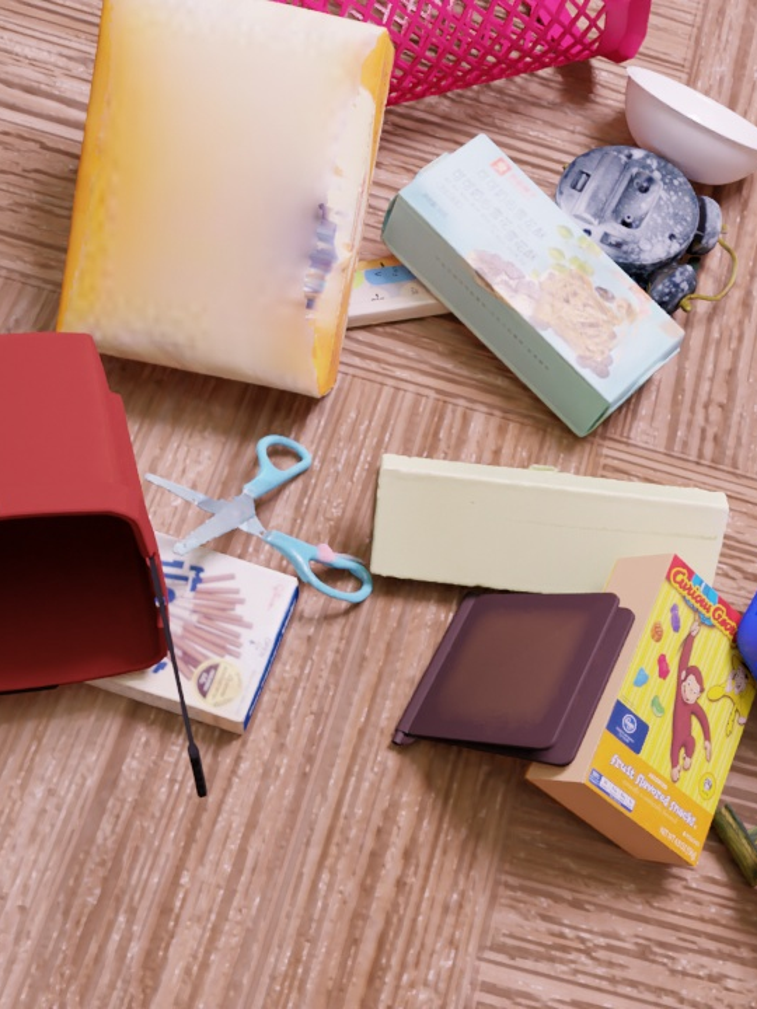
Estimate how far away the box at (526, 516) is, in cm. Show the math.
Edge pixels: (372, 515), (722, 545)
Actual size parallel to the image plane ≈ 19.0 cm
Apparent size = √((722 - 372)² + (545 - 515)²) = 351 px
Focal length ≈ 1290 px
Depth = focal length × actual size / apparent size = 1290 × 19.0 / 351 = 69.8 cm
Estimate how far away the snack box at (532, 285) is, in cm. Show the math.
Edge pixels: (417, 172), (637, 390)
Actual size parallel to the image plane ≈ 18.0 cm
Apparent size = √((637 - 417)² + (390 - 172)²) = 310 px
Depth = focal length × actual size / apparent size = 1290 × 18.0 / 310 = 74.9 cm
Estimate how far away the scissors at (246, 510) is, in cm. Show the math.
Edge pixels: (276, 434), (342, 601)
Actual size parallel to the image plane ≈ 9.4 cm
Apparent size = √((342 - 276)² + (601 - 434)²) = 180 px
Depth = focal length × actual size / apparent size = 1290 × 9.4 / 180 = 67.4 cm
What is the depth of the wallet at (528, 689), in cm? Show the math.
Edge pixels: (394, 742), (632, 613)
Actual size parallel to the image plane ≈ 13.5 cm
Apparent size = √((632 - 394)² + (742 - 613)²) = 271 px
Depth = focal length × actual size / apparent size = 1290 × 13.5 / 271 = 64.3 cm
